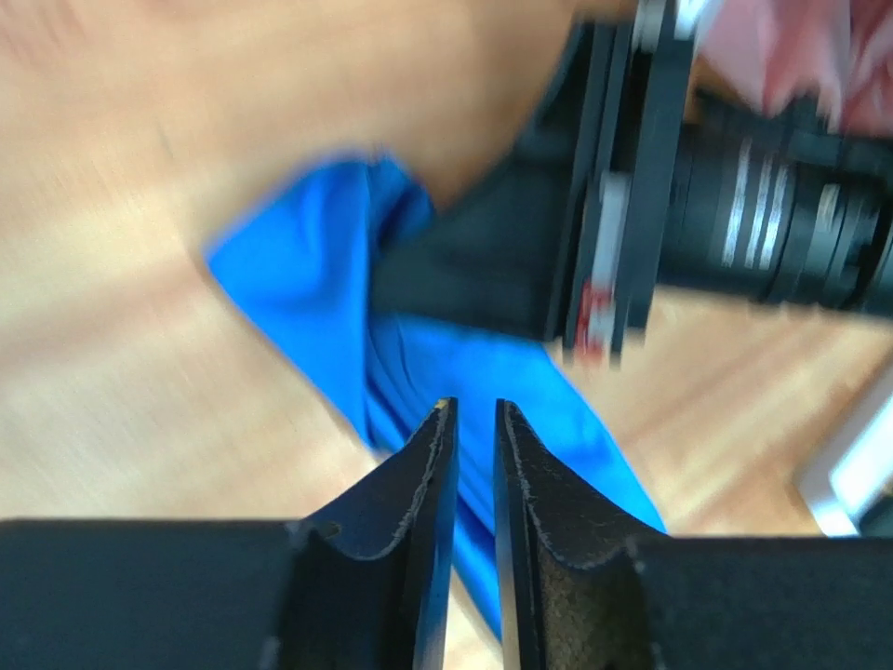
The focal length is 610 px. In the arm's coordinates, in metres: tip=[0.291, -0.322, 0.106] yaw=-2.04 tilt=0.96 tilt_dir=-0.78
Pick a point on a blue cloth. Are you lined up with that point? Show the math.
Blue cloth: pixel (385, 364)
Where the gripper would land, going straight down: (382, 392)
Error right in the image ≈ 0.001 m
Error up in the image ≈ 0.011 m
Image right, in the arm's axes = (cos(yaw), sin(yaw)) = (cos(-2.04), sin(-2.04)) = (-0.452, -0.892)
Image up, in the arm's axes = (-sin(yaw), cos(yaw)) = (0.892, -0.452)
Move = error right × image right + error up × image up = 0.001 × (-0.452, -0.892) + 0.011 × (0.892, -0.452) = (0.009, -0.006) m
Target = tip + move = (0.291, -0.322) + (0.009, -0.006) = (0.300, -0.328) m
Length of the move = √(0.009² + (-0.006)²) = 0.011 m
Lined up (within 0.02 m)? 0.011 < 0.02, so yes
